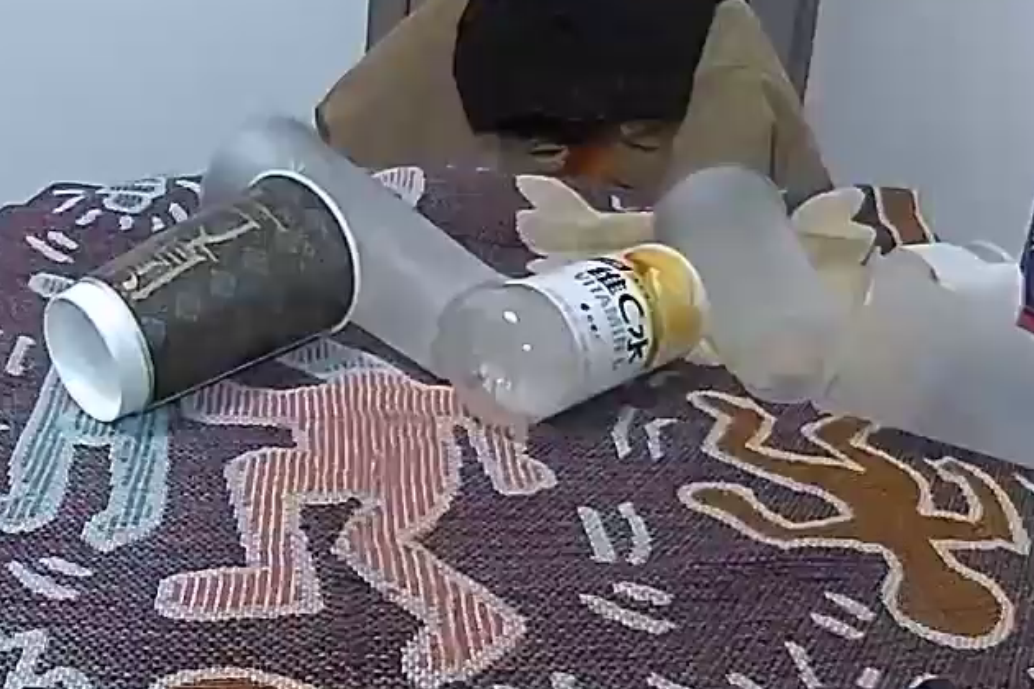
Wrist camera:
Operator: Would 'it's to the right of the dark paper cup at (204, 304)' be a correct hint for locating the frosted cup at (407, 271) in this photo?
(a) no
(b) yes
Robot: (b)
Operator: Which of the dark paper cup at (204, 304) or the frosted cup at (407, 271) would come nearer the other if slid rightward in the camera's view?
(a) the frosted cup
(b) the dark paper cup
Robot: (b)
